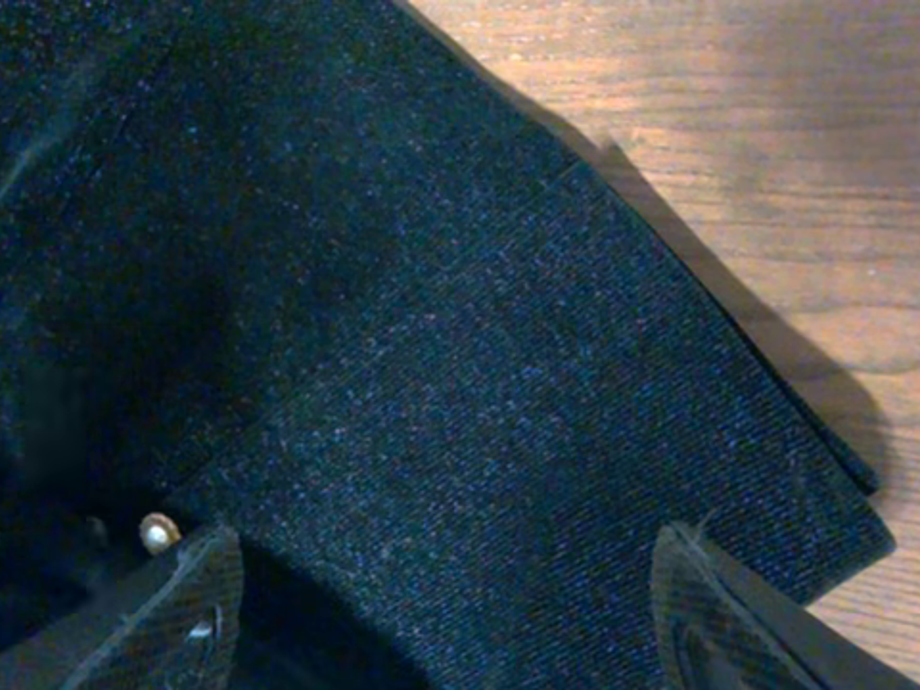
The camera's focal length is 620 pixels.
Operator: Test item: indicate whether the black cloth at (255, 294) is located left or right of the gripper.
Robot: left
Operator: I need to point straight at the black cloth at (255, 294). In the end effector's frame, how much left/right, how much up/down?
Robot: 93 mm left, 30 mm down
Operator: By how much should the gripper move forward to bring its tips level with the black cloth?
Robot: 205 mm
